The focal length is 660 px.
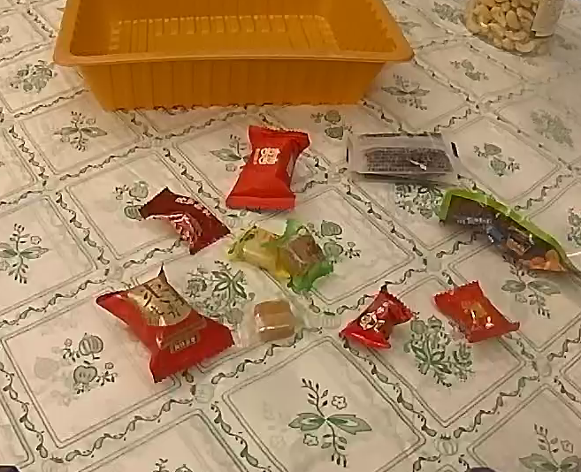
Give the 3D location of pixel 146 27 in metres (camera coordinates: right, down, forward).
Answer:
(-0.138, -0.207, 0.616)

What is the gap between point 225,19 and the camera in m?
0.636

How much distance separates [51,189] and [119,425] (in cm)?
19.7

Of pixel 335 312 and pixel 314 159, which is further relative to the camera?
pixel 314 159

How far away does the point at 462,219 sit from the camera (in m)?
0.438

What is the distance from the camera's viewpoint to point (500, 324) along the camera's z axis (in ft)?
1.228

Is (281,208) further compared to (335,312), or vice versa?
(281,208)

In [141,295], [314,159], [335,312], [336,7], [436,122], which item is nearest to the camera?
[141,295]

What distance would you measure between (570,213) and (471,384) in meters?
0.189

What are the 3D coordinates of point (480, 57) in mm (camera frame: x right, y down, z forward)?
(191, -181, 629)

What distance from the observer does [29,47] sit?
584 mm

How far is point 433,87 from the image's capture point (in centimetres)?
57.4

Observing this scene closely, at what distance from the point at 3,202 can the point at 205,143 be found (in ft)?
0.508

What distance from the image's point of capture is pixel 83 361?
0.349m

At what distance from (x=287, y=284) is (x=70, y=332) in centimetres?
13.3

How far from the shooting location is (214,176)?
0.467 m

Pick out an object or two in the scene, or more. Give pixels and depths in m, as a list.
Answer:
- table (571, 125): 0.564 m
- upright-looking red packet (266, 167): 0.442 m
- orange tray (231, 86): 0.510 m
- dark red candy (184, 220): 0.413 m
- small brown candy (275, 320): 0.369 m
- dark flat sachet (401, 156): 0.471 m

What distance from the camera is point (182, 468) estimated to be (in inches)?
12.13
